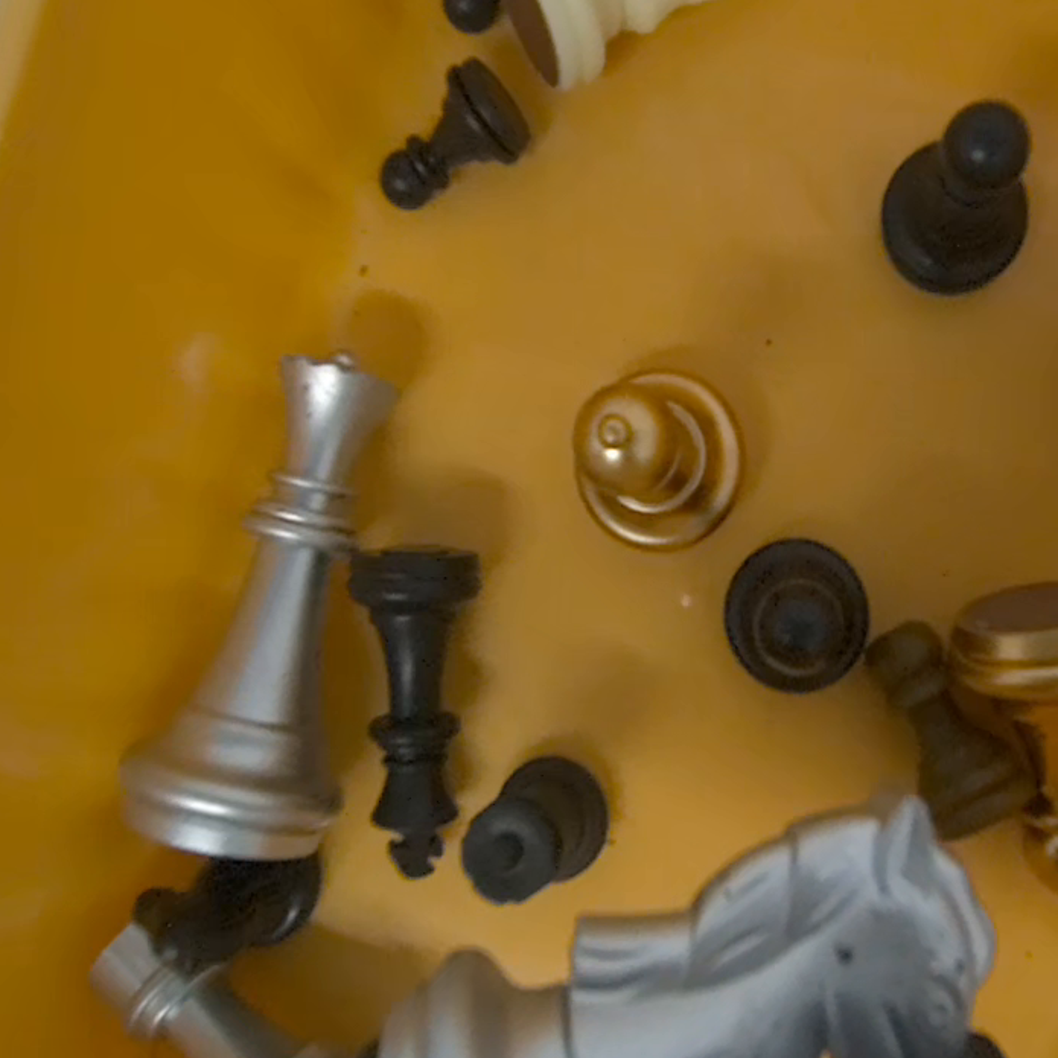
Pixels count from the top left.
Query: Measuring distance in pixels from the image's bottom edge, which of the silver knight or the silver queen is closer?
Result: the silver knight
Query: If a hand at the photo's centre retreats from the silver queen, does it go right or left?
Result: right
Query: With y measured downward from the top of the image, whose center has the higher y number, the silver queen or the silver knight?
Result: the silver knight
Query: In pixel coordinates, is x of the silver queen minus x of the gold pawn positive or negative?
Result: negative
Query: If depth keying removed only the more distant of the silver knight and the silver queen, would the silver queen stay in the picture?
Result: no
